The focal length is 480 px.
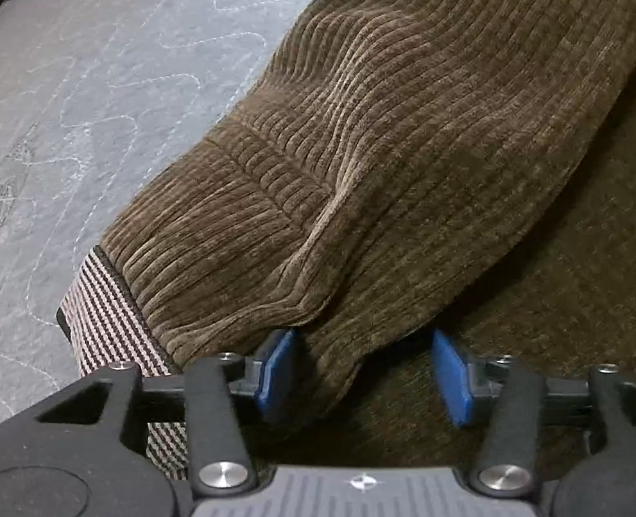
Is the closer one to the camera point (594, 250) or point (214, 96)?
point (594, 250)

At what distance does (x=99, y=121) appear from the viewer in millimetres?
317

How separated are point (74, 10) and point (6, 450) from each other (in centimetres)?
52.4

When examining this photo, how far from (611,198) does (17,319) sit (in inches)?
13.43

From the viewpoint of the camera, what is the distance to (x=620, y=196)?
162mm

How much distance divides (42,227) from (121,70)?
5.39 inches

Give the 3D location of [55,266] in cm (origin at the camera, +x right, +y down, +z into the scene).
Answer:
(-16.9, 0.8, 27.2)

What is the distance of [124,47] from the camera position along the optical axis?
34.7cm

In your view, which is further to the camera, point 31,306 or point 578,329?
point 31,306

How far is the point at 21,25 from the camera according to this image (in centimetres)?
48.9

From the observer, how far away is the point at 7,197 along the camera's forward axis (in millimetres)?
328

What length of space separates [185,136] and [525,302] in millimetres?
214

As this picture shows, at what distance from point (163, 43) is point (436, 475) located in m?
0.35

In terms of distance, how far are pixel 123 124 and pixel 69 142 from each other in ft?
0.19

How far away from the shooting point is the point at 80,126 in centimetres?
32.4

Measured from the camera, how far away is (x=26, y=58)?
42.8 cm

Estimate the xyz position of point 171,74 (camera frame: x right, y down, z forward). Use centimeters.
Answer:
(-10.5, -12.6, 30.6)

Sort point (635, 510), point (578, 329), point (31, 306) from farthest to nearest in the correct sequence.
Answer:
point (31, 306) → point (578, 329) → point (635, 510)

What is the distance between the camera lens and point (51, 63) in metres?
0.39

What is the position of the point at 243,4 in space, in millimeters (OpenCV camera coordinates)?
(-59, -184, 313)

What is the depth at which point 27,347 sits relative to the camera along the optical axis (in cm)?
25.6

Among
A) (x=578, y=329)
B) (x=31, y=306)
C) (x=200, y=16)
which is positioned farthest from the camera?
(x=200, y=16)

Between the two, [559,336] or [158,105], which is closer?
[559,336]
